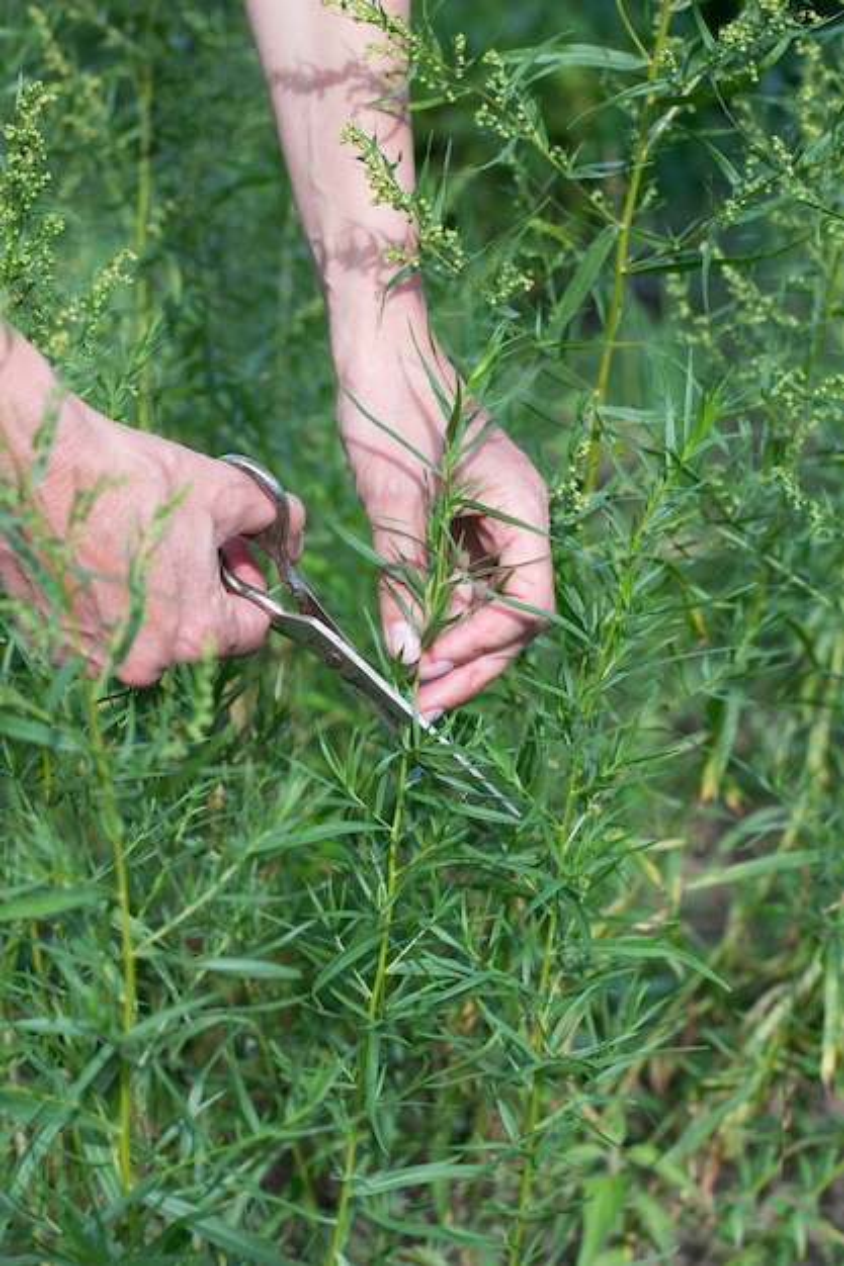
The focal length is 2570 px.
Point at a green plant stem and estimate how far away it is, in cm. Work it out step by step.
Location: (124, 935)
Opposite edges: (88, 684), (132, 1226)
Size in the image = √((132 − 88)² + (1226 − 684)²) = 544 px
True size ≈ 18.5 cm
Depth = focal length × true size / size in the image = 2570 × 18.5 / 544 = 87.4 cm
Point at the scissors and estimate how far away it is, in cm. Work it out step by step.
Location: (330, 631)
Opposite edges: (221, 458), (517, 818)
Size in the image = √((517 − 221)² + (818 − 458)²) = 466 px
True size ≈ 18.4 cm
Depth = focal length × true size / size in the image = 2570 × 18.4 / 466 = 101.5 cm
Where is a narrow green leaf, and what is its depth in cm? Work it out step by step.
Location: (579, 284)
Opposite edges: (547, 342), (614, 225)
Size in the image = √((614 − 547)² + (342 − 225)²) = 135 px
True size ≈ 5.5 cm
Depth = focal length × true size / size in the image = 2570 × 5.5 / 135 = 104.7 cm
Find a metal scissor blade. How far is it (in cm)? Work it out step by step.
Location: (379, 692)
Opposite edges: (276, 607), (521, 816)
Size in the image = √((521 − 276)² + (816 − 607)²) = 322 px
True size ≈ 12.7 cm
Depth = focal length × true size / size in the image = 2570 × 12.7 / 322 = 101.4 cm
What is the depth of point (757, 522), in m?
1.193
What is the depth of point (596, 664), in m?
1.003
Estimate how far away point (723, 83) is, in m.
1.009
